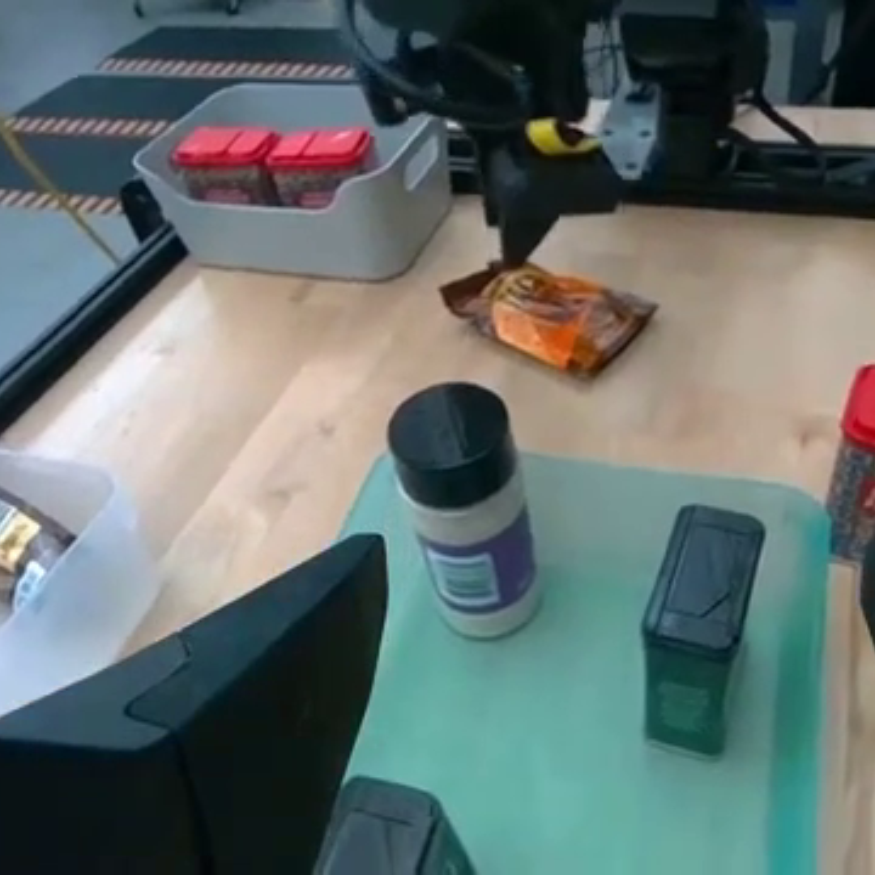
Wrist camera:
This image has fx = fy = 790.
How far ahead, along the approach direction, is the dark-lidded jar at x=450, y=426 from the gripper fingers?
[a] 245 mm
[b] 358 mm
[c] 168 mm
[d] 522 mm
[c] 168 mm

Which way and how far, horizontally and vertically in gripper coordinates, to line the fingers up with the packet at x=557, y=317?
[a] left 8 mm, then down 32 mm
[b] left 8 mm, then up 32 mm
[a] left 8 mm, then down 32 mm

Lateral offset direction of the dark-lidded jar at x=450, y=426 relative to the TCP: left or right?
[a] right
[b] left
[b] left

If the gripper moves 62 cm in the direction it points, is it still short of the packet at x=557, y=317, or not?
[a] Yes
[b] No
[b] No

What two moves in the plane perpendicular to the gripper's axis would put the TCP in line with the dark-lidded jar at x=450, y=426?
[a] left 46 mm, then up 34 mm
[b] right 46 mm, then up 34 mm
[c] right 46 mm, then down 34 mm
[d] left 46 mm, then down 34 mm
[d] left 46 mm, then down 34 mm

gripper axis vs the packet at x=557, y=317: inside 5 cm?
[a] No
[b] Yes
[b] Yes

